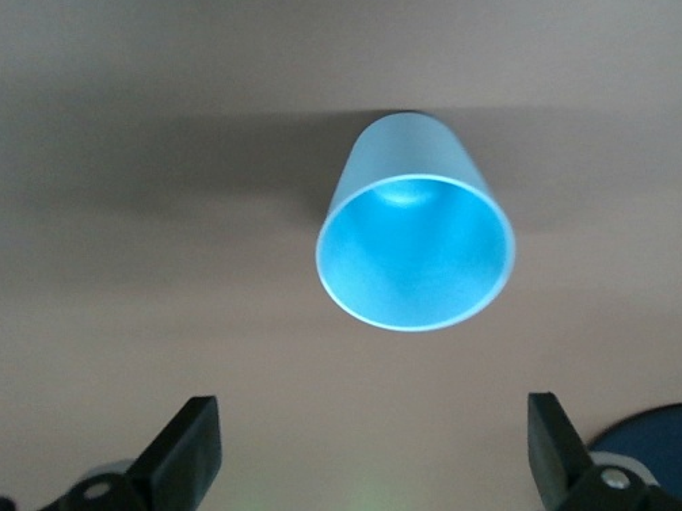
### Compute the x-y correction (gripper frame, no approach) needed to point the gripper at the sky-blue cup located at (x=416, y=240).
Right 1.5 centimetres / up 3.3 centimetres

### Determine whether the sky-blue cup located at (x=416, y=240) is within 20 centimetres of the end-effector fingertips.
Yes

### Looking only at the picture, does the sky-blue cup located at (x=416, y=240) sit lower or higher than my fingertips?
Higher

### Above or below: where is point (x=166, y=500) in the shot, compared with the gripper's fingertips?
Below

